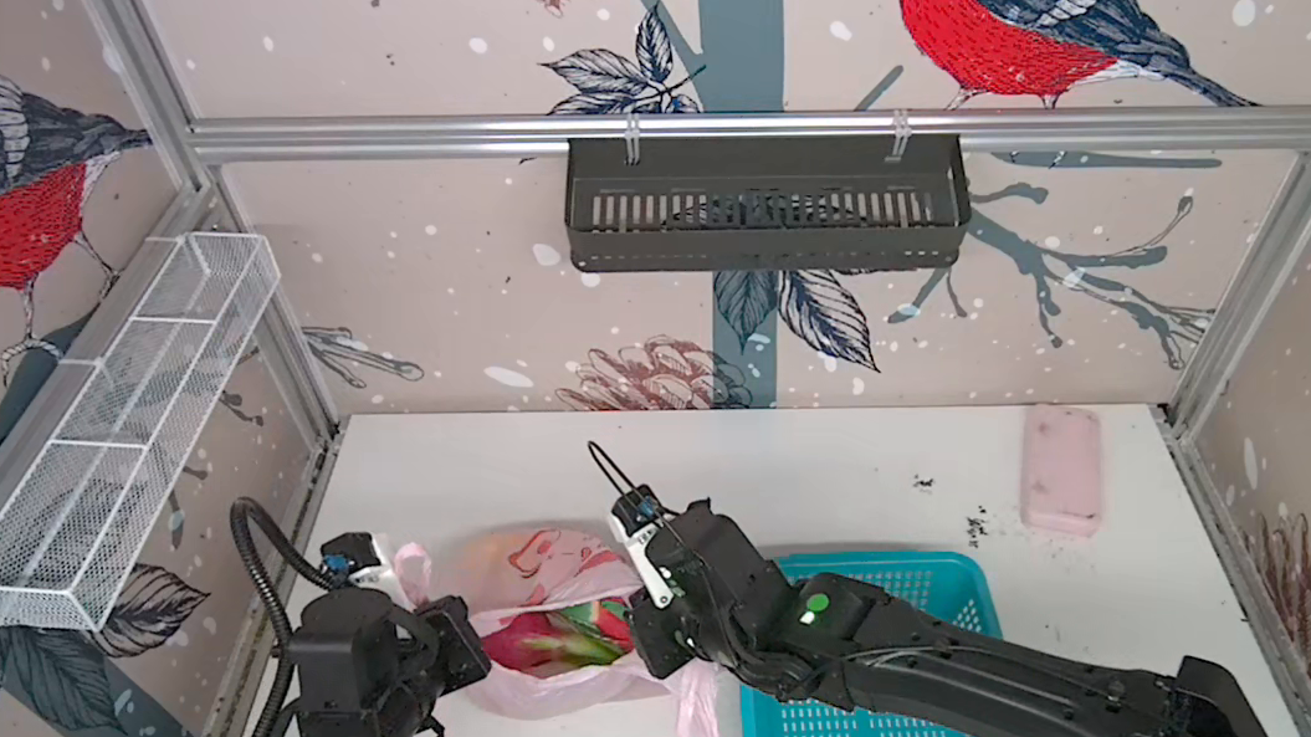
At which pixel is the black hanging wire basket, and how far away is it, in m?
(631, 209), 0.973 m
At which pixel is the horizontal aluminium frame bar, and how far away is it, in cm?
(204, 134), 95.7 cm
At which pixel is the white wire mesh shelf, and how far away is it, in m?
(56, 557), 0.711 m
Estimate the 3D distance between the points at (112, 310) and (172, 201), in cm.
19.0
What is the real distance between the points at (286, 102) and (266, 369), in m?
0.36
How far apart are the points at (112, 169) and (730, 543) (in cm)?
73.8
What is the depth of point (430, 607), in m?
0.70
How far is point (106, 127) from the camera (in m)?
0.87
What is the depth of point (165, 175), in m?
0.97
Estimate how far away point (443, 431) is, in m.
1.25
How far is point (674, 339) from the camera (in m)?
1.22
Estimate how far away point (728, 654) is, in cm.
65.3
